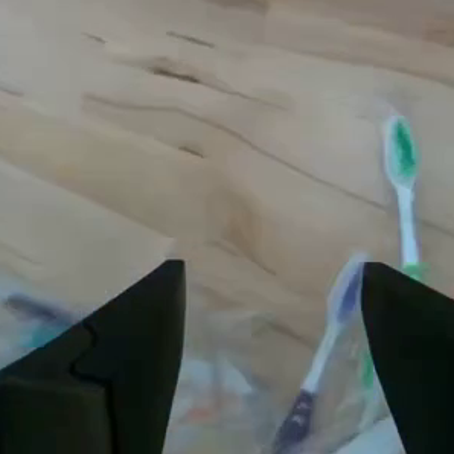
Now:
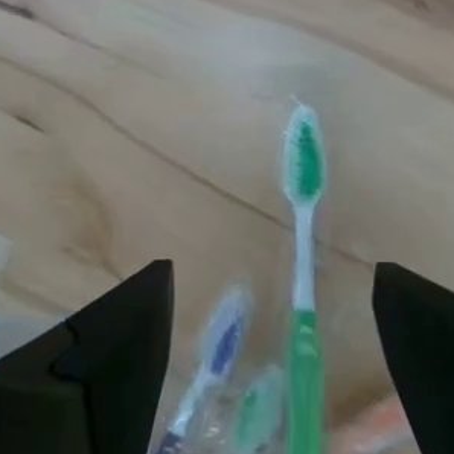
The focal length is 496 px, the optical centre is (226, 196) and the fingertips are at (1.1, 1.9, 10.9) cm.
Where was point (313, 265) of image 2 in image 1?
[415, 231]
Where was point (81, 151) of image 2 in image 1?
[230, 168]
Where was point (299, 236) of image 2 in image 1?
[402, 210]
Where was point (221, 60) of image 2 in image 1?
[332, 95]
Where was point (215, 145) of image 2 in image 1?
[330, 154]
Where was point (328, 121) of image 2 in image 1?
[416, 127]
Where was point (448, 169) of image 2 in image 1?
out of view
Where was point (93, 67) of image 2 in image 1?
[240, 109]
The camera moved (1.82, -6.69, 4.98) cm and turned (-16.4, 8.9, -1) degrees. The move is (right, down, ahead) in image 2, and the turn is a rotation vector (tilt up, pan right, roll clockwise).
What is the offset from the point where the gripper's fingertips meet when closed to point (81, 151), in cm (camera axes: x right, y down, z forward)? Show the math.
In image 1: (230, 168)
Lens distortion: small
With the camera's turn undone = (230, 168) rotated by (16.4, -8.9, 1) degrees = (152, 17)
Parallax in y = 17 − 151 = -134 px
Pixels from centre = 17 − 196 = -179 px
Depth = (focal length × move down − pixels from centre × move ahead) / parallax = (496 × (-6.69) − (-179) × 4.98) / (-134) = (-3318.24 − (-891.42)) / (-134) = -2426.82 / (-134) = 18.1 cm
Right of the camera = (x − centre x) × depth / focal length = (81 − 226) × 18.1 / 496 = -5.3 cm
Down from the camera = (y − centre y) × depth / focal length = (151 − 196) × 18.1 / 496 = -1.6 cm
From the fingertips = (right, down, depth) − fingertips = (-5.3, -1.6, 18.1) − (1.1, 1.9, 10.9) = (-6.4, -3.5, 7.2) cm
Would closing now pinch that exact spot? no
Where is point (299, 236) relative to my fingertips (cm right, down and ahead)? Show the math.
In image 1: (402, 210)
Lens distortion: small
With the camera's turn undone = (402, 210) rotated by (16.4, -8.9, 1) degrees = (324, 70)
Parallax in y = 70 − 236 = -166 px
Pixels from centre = 70 − 196 = -126 px
Depth = (focal length × move down − pixels from centre × move ahead) / parallax = (496 × (-6.69) − (-126) × 4.98) / (-166) = (-3318.24 − (-627.48)) / (-166) = -2690.76 / (-166) = 16.2 cm
Right of the camera = (x − centre x) × depth / focal length = (299 − 226) × 16.2 / 496 = 2.4 cm
Down from the camera = (y − centre y) × depth / focal length = (236 − 196) × 16.2 / 496 = 1.3 cm
From the fingertips = (right, down, depth) − fingertips = (2.4, 1.3, 16.2) − (1.1, 1.9, 10.9) = (1.3, -0.6, 5.3) cm
Would closing now pinch that exact spot? no
